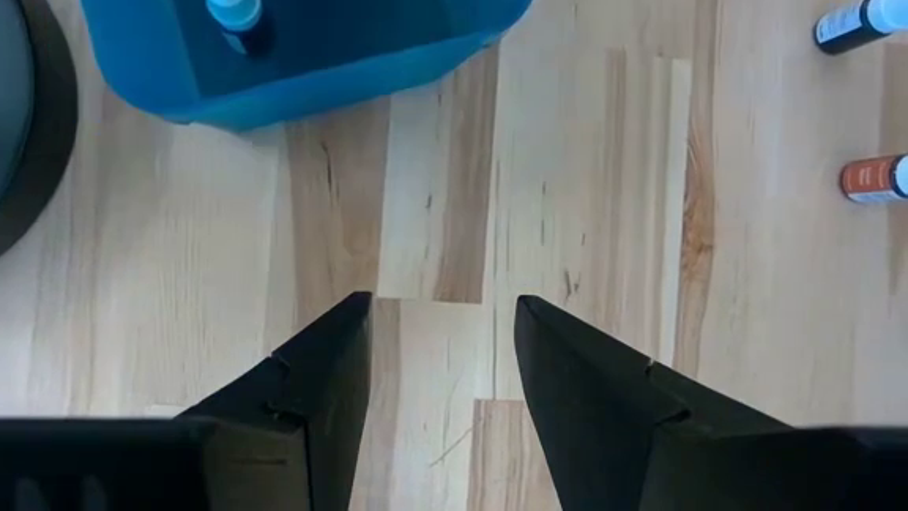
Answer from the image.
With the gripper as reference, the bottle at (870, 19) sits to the right.
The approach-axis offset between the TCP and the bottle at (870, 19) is 5.1 in.
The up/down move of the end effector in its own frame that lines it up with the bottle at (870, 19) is 2.6 in up.
